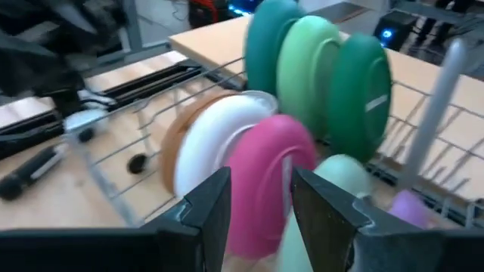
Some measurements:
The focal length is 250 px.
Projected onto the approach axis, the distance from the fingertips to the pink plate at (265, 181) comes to 0.136 m.
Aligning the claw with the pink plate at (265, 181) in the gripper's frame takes 0.014 m right and 0.086 m down.
